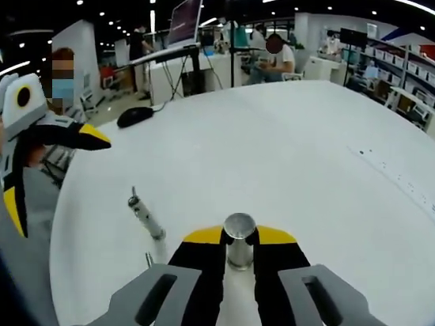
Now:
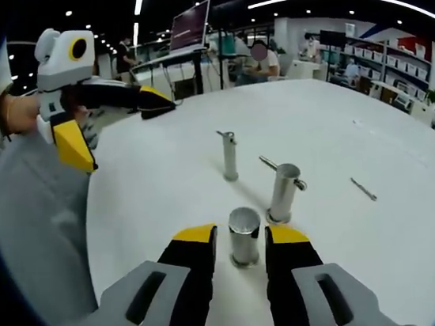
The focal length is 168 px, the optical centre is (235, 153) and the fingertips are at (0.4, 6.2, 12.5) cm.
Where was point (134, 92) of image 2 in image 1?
[75, 132]
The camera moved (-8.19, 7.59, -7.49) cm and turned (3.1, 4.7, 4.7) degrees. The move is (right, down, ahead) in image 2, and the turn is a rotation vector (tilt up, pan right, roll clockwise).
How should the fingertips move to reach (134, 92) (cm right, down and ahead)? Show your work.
Match in image 1: (75, 132)
Lens distortion: too large to triangulate
Estimated depth ≈ 16.9 cm
Right of the camera ≈ -12.3 cm
Down from the camera ≈ -7.5 cm
Offset = (right, down, depth) − fingertips = (-12.3, -7.5, 16.9) − (0.4, 6.2, 12.5) = (-12.7, -13.7, 4.4) cm
Would closing now pinch that exact spot? no
